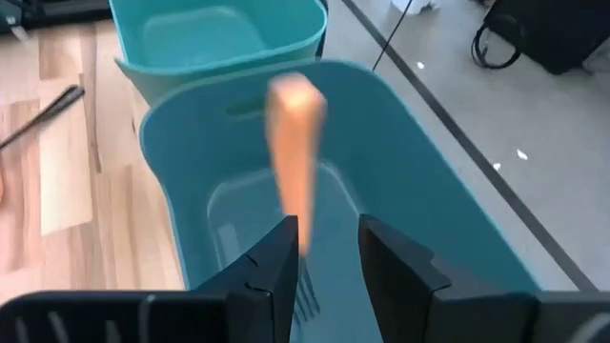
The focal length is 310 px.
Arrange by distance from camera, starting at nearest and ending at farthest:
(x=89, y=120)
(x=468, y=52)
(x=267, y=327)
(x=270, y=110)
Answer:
(x=267, y=327)
(x=270, y=110)
(x=89, y=120)
(x=468, y=52)

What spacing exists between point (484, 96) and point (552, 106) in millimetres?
388

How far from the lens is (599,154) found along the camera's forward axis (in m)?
1.550

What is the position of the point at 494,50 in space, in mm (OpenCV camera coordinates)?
(1189, -749, 1896)

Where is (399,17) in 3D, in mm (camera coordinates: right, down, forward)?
(651, -1025, 2041)

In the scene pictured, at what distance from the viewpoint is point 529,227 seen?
1295 mm

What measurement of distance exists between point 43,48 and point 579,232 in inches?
71.87

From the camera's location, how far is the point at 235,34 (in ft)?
1.429

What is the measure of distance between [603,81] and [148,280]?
2600 millimetres

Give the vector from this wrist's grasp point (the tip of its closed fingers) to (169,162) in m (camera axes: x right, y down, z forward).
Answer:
(-0.110, -0.026, 0.124)

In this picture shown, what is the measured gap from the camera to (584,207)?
137.8cm

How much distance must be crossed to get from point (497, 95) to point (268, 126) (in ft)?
6.068

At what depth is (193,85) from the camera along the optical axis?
225 millimetres

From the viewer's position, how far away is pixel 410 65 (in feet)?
5.844

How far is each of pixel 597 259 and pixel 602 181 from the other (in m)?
0.442

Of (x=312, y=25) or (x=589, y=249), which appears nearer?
(x=312, y=25)

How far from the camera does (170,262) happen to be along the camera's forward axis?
0.891 ft

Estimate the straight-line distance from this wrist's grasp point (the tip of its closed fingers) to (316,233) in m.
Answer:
0.193

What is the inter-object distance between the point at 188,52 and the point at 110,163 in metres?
0.181

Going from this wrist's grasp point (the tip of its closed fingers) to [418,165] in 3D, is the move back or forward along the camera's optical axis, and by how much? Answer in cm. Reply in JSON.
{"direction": "forward", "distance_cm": 12.6}

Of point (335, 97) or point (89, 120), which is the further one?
point (89, 120)

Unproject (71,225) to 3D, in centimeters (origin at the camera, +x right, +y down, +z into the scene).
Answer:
(-21.0, 4.8, 28.0)

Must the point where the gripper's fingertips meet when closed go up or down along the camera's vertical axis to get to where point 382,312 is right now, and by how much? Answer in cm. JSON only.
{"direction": "down", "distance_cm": 2.0}

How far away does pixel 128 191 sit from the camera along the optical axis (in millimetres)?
303

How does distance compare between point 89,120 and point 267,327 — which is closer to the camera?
point 267,327

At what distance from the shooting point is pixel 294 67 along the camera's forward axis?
9.78 inches

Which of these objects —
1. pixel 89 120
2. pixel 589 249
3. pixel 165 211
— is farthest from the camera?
pixel 589 249
